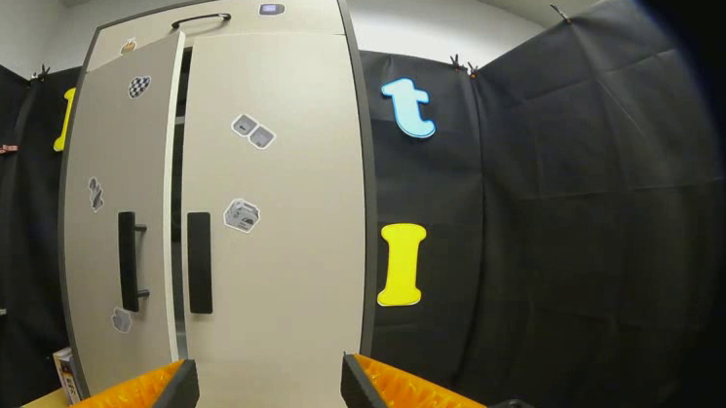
range to the spot at pixel (397, 250): 106.6 cm
the spot at pixel (325, 175) vs the spot at pixel (496, 146) farther: the spot at pixel (496, 146)
camera-to-spot at pixel (398, 16) distance: 133.3 cm
far object the spot at pixel (408, 99) vs the spot at pixel (416, 12): the spot at pixel (416, 12)
